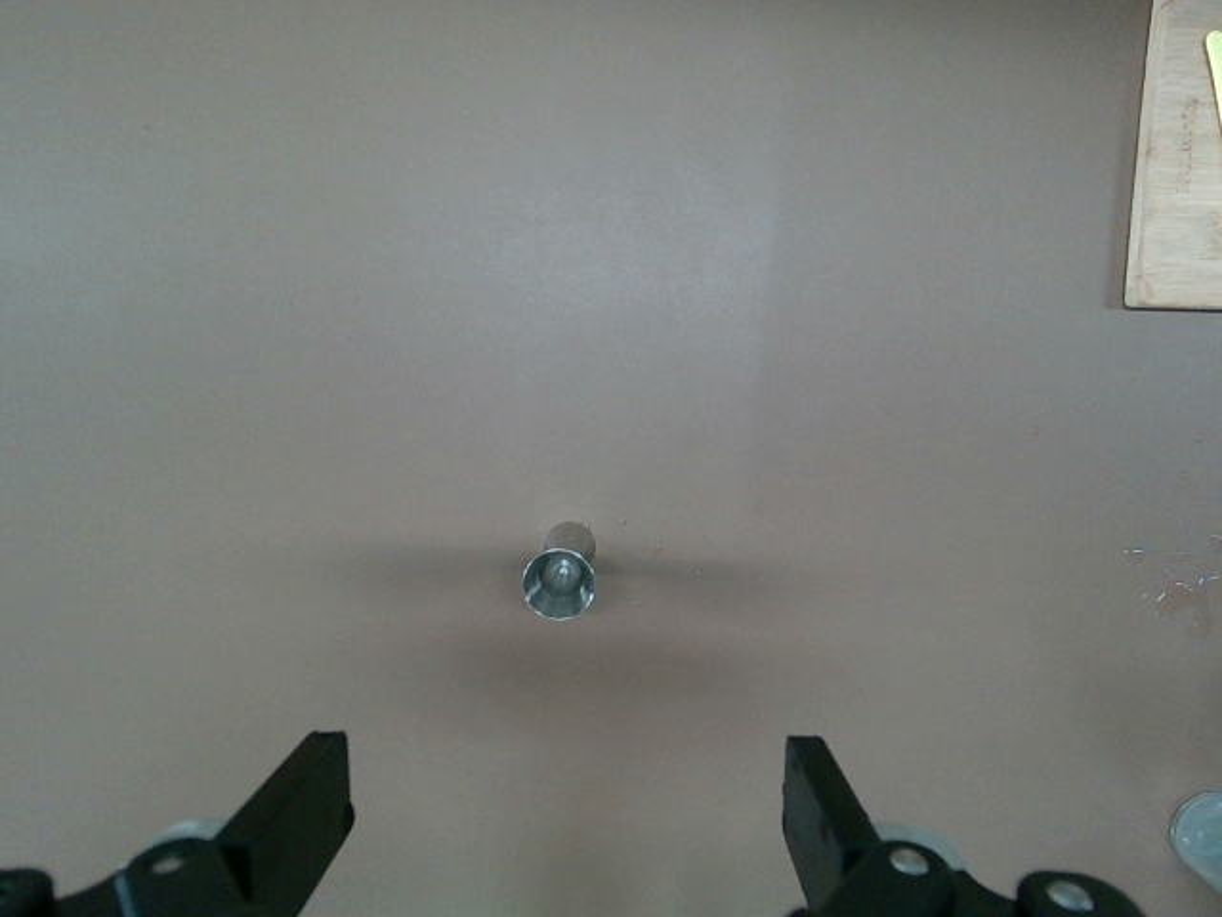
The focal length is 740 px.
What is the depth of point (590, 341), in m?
0.577
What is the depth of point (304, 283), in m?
0.568
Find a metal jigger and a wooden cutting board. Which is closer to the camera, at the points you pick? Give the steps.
Metal jigger: pixel (558, 581), depth ~ 49.9 cm
Wooden cutting board: pixel (1177, 186), depth ~ 55.2 cm
Depths: 49.9 < 55.2
Answer: metal jigger
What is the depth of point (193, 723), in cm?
61.3
